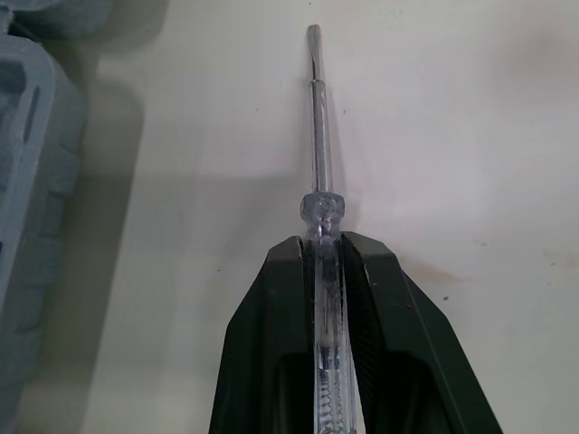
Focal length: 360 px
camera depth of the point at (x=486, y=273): 10 centimetres.
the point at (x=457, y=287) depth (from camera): 10 centimetres.
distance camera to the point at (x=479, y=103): 11 centimetres.
